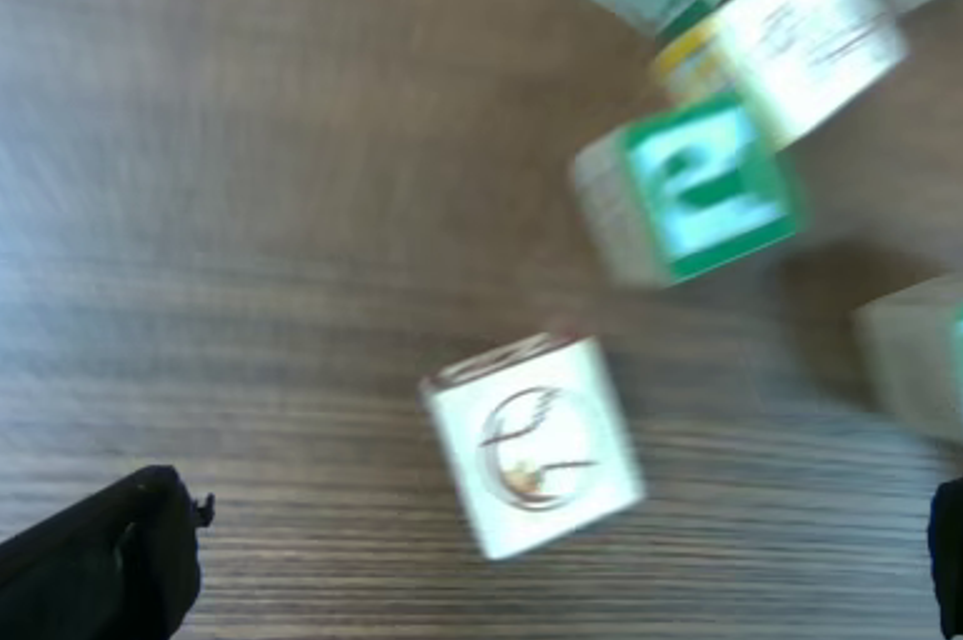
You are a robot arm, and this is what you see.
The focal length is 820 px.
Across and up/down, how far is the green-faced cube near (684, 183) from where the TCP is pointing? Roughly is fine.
0.02 metres right / 0.01 metres up
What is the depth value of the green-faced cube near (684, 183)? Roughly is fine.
0.15 metres
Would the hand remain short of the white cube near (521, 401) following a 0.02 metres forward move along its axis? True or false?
true
